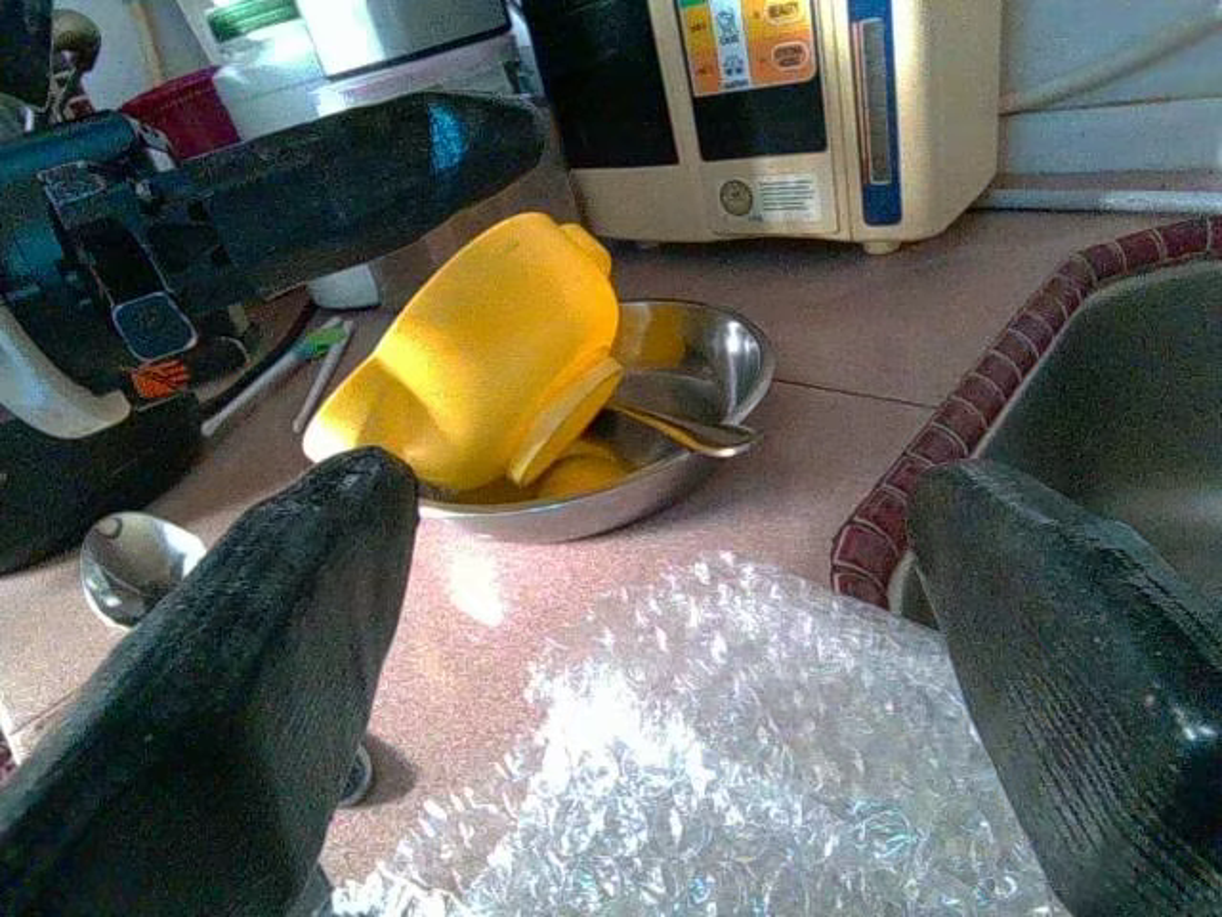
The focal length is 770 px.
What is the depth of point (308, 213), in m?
0.153
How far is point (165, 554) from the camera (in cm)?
30.1
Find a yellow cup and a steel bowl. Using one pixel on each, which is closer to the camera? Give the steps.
Yellow cup: pixel (480, 352), depth ~ 24.4 cm
Steel bowl: pixel (711, 369), depth ~ 32.2 cm
Compare the depths: 24.4 < 32.2
Answer: yellow cup
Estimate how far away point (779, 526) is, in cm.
24.6
